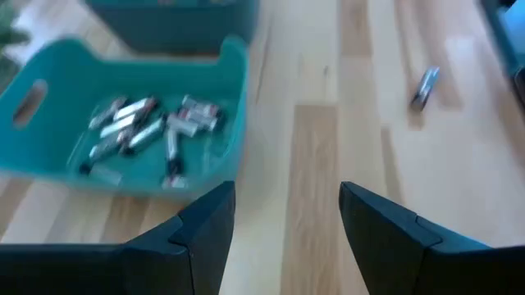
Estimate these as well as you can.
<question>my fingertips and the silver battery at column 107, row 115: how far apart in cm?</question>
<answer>26.8</answer>
